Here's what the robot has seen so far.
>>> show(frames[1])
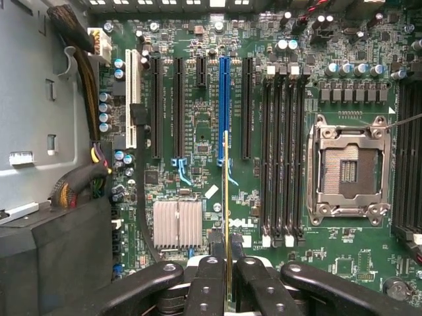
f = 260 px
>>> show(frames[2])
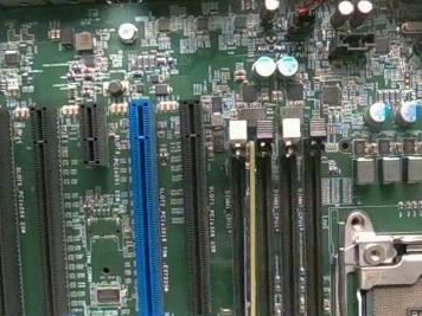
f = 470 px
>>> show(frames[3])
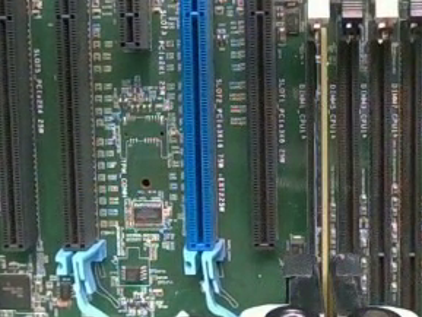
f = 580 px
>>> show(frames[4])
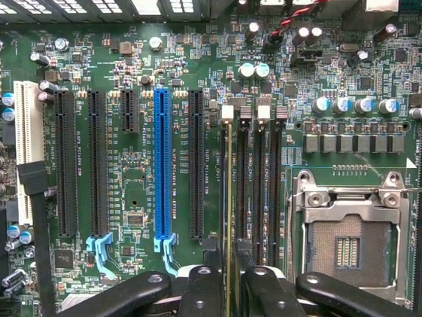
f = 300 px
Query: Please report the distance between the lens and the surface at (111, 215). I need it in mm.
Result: 191 millimeters, roughly.
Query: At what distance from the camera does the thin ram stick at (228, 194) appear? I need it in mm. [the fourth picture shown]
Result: I'd estimate 180 millimeters.
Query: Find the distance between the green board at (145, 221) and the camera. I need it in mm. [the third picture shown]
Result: 203 millimeters or so.
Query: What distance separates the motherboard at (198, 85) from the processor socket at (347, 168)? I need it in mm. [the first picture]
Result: ~157 millimeters
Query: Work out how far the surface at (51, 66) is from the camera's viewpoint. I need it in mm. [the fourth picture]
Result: Depth: 182 millimeters.
